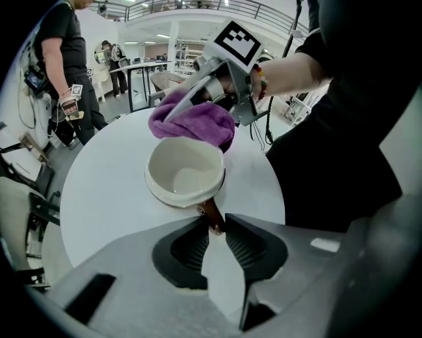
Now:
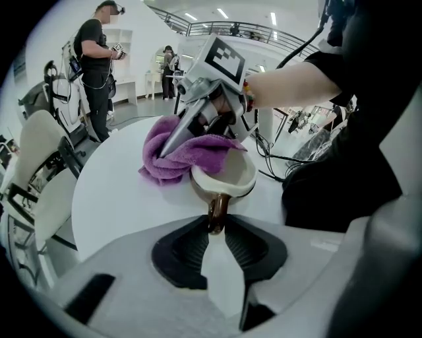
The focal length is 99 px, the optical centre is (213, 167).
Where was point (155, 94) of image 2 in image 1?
[105, 95]
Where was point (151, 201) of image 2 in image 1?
[130, 232]
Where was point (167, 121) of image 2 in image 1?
moved
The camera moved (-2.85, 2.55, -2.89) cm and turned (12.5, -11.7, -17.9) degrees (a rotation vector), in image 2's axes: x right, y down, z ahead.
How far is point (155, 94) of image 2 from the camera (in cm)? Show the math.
In image 1: (105, 95)
Lens distortion: too large to triangulate
Depth by eye ≈ 255.8 cm
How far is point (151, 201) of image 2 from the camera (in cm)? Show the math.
In image 1: (130, 232)
Lens distortion: too large to triangulate
Depth by eye ≈ 14.0 cm
